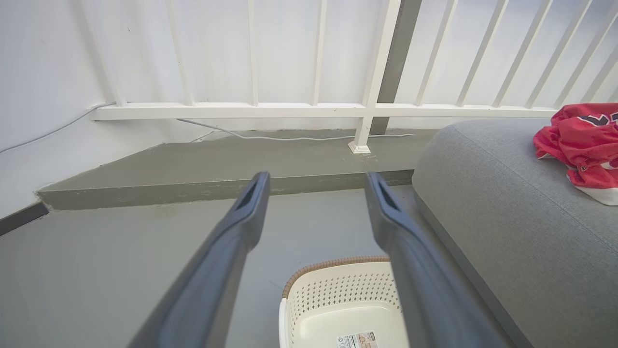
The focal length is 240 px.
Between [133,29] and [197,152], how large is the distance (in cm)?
40.1

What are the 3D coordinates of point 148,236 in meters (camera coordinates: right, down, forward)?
(-0.435, 0.190, 0.622)

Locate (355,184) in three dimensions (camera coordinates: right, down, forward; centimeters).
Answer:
(16.3, 6.4, 83.1)

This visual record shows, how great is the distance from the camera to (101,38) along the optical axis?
1.863 feet

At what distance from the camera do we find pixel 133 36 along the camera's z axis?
0.651 m

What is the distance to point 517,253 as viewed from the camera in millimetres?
408

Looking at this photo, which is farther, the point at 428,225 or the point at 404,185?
the point at 404,185

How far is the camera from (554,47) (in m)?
0.962

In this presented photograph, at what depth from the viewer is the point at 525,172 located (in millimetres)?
432

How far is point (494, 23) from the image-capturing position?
2.426 feet

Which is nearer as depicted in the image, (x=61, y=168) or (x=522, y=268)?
(x=522, y=268)

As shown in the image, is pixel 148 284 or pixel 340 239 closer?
pixel 148 284

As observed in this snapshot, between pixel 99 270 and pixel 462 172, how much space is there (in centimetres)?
88.3

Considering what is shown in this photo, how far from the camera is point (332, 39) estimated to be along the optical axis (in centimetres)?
89.0

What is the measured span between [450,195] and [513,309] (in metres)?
0.248

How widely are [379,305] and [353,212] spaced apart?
0.285 meters

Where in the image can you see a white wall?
(43,87)

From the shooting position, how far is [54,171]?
0.623m
